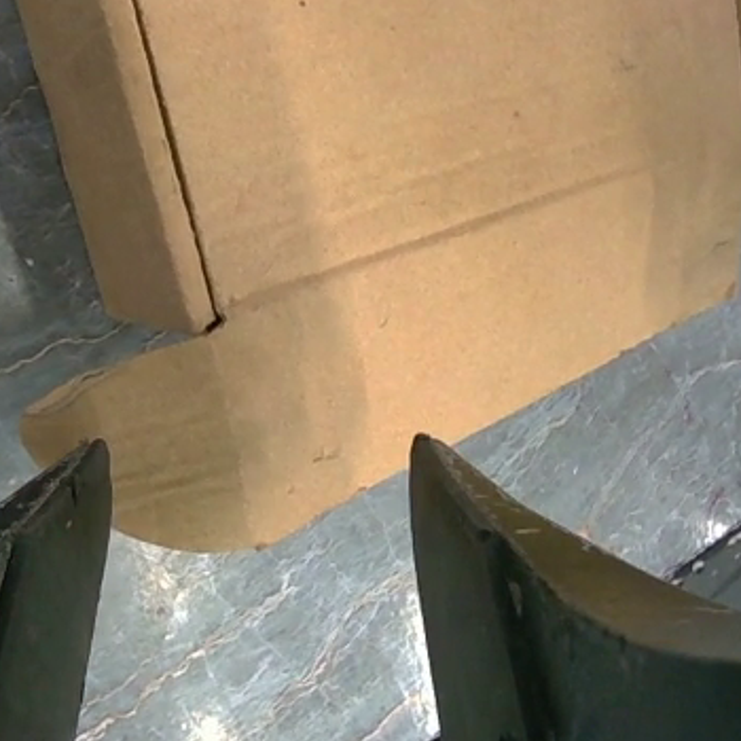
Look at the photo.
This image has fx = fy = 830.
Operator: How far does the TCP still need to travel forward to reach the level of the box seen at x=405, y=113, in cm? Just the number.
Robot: 6.2
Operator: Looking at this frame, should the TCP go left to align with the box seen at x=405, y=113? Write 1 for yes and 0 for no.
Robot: 0
